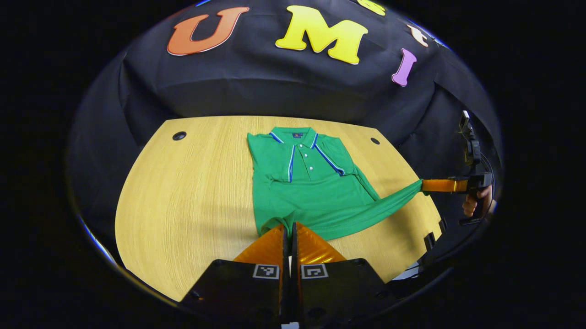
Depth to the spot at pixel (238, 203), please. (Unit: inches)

11.1

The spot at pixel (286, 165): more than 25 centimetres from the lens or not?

yep

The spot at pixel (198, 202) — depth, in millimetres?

259

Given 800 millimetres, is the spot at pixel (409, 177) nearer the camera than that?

yep

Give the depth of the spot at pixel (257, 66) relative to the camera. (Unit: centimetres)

38.4

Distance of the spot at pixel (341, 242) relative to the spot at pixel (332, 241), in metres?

0.022

